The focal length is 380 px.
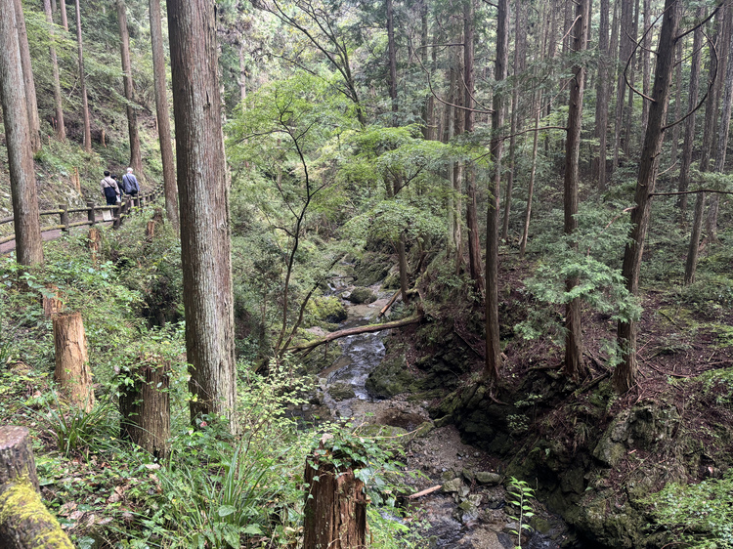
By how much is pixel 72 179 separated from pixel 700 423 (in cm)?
2205

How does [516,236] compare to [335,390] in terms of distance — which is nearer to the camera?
[335,390]

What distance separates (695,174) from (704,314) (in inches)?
371

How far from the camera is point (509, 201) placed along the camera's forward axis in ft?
47.7

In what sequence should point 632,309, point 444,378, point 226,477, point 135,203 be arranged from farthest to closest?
1. point 135,203
2. point 444,378
3. point 632,309
4. point 226,477

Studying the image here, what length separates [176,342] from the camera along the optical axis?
6.08m

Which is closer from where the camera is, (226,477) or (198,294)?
(226,477)

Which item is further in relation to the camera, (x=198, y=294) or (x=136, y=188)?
(x=136, y=188)

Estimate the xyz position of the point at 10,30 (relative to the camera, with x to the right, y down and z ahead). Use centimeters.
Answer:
(-691, -473, 745)

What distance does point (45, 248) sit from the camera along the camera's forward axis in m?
9.09

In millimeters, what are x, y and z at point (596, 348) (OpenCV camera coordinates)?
(4781, 1533, 7980)

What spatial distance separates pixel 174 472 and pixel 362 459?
5.79 ft

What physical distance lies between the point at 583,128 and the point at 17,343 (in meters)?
24.6

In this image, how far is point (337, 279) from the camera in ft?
70.0

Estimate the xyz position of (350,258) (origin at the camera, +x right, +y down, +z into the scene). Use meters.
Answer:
(-1.08, -1.08, 25.67)

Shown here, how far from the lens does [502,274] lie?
12.0m

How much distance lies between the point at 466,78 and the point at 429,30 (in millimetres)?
12103

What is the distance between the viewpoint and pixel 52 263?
728 cm

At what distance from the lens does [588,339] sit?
8.45m

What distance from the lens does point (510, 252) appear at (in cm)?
1393

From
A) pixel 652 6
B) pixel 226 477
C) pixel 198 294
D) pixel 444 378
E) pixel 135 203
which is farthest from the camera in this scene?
pixel 652 6

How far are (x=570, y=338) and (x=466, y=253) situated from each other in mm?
6459

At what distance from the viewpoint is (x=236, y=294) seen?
11.2 meters
